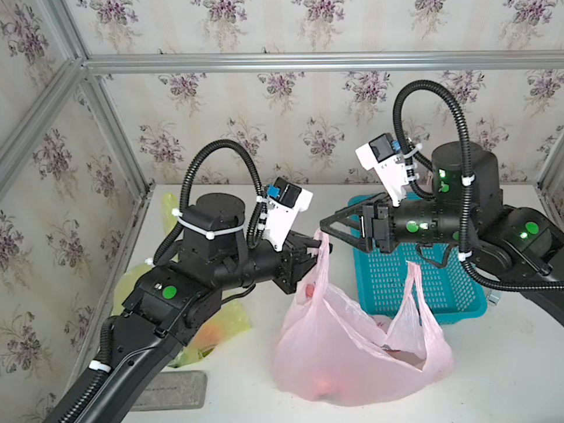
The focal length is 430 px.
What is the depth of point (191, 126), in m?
1.10
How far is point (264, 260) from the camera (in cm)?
55.4
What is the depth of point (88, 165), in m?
1.00
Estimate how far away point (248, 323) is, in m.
0.92
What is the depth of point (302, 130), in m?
1.13
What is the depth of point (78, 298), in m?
0.96
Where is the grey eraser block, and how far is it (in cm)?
(165, 390), 82.0 cm
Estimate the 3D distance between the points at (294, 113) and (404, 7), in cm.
35.7
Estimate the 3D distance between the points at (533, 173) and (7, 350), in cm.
131.9
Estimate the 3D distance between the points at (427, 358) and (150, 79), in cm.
88.2
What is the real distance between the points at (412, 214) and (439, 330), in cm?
17.3
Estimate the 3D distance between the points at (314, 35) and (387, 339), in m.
0.68
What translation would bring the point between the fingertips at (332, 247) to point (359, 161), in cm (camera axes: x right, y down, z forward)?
3.5, -11.6, -9.8
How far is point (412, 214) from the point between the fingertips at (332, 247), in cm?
15.9
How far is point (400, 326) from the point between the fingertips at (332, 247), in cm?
16.9
